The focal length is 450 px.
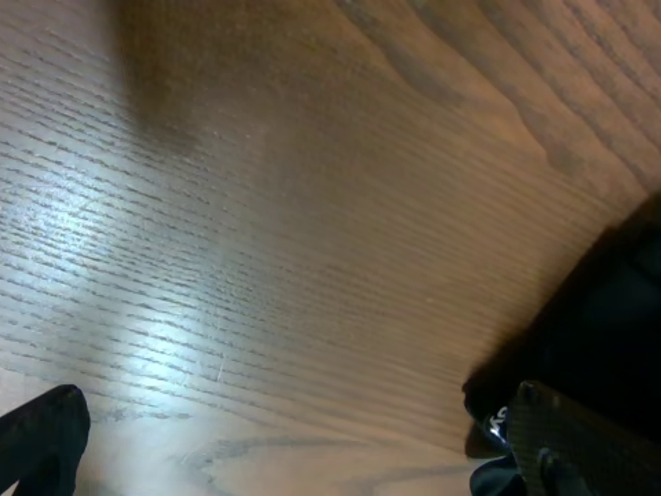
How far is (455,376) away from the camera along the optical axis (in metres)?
0.262

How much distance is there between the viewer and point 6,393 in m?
0.185

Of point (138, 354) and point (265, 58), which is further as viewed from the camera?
point (138, 354)

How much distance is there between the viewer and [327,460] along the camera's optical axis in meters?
0.264

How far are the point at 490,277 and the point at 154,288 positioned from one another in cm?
16.4

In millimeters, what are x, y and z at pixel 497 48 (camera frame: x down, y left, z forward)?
(-79, -66, 181)

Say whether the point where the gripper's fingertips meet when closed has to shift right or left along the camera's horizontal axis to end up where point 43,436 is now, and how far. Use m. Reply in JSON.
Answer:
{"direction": "left", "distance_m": 0.044}

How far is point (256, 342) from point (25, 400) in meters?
0.106

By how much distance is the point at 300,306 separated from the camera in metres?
0.209

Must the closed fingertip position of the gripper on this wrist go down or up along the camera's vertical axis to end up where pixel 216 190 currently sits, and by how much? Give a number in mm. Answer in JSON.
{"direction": "up", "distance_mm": 56}

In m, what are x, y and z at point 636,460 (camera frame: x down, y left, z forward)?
(0.029, -0.042, 0.064)

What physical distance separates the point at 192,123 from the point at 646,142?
0.213m

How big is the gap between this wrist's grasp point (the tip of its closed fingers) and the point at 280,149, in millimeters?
107

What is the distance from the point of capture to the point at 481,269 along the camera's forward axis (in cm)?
23.1

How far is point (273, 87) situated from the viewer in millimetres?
163

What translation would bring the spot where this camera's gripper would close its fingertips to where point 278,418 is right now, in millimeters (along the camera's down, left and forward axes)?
(57, 20, 142)

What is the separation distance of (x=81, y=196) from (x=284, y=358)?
118 millimetres

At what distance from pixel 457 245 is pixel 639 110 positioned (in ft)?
0.338

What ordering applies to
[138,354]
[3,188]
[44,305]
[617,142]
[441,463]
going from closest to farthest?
1. [3,188]
2. [44,305]
3. [138,354]
4. [617,142]
5. [441,463]

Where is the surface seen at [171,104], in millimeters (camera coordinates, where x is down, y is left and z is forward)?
(-51, 56, 155)

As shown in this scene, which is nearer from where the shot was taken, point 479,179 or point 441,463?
point 479,179

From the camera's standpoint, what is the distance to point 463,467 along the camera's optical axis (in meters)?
0.306

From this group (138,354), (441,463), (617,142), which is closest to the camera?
(138,354)

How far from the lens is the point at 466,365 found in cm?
26.1

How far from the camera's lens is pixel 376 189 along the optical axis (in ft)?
0.635

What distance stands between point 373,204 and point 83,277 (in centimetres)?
12.4

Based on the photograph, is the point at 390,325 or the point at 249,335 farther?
the point at 390,325
